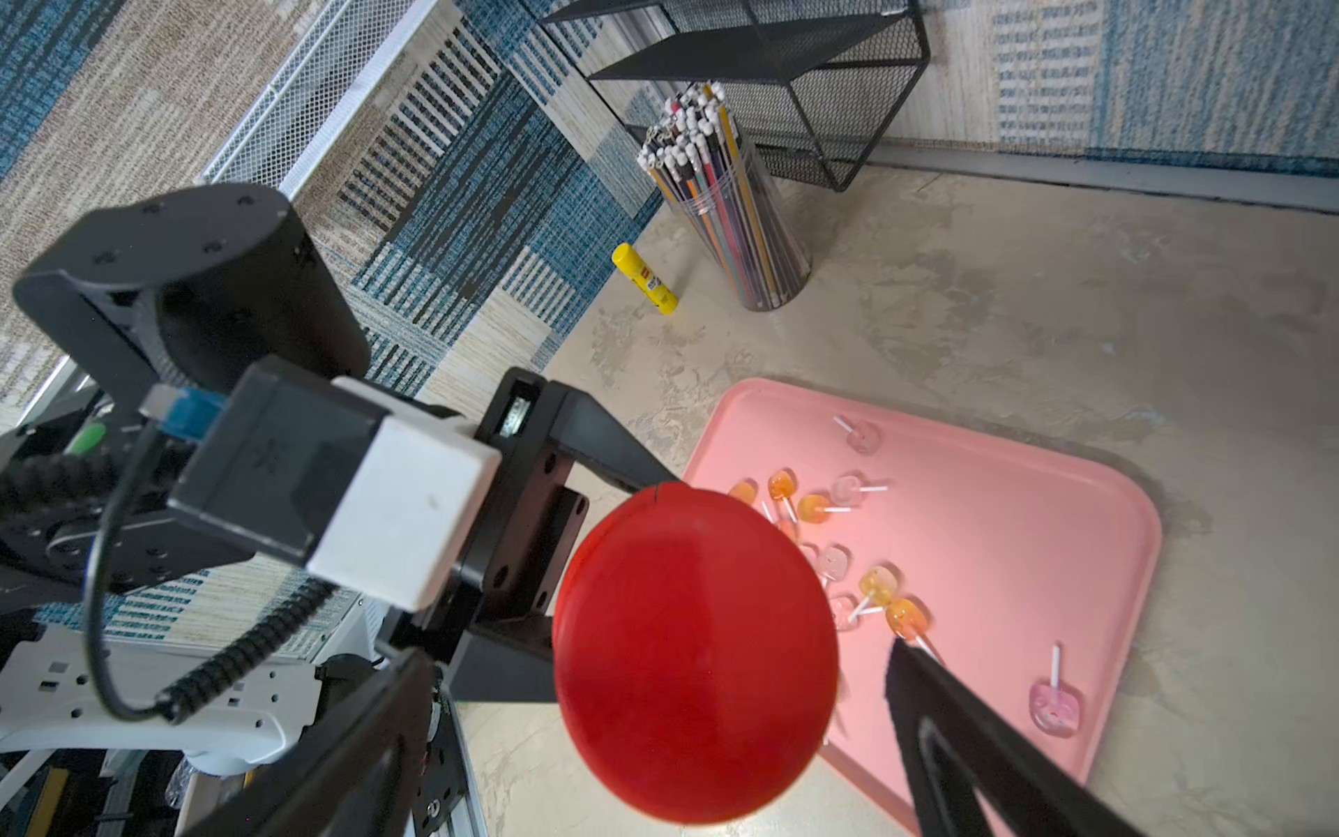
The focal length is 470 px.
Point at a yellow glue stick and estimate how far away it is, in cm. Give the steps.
Position in the image: (646, 279)
Edges: (616, 248), (675, 309)
Size in the image = √((675 - 616)² + (309 - 248)²) = 85 px
Actual size ≈ 10.1 cm
Distance = focal length × actual size / size in the image = 470 × 10.1 / 85 = 55.8 cm
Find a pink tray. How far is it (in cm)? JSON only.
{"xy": [1015, 507], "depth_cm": 29.6}
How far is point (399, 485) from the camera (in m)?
0.089
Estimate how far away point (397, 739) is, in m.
0.085
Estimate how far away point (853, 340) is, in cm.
41.7
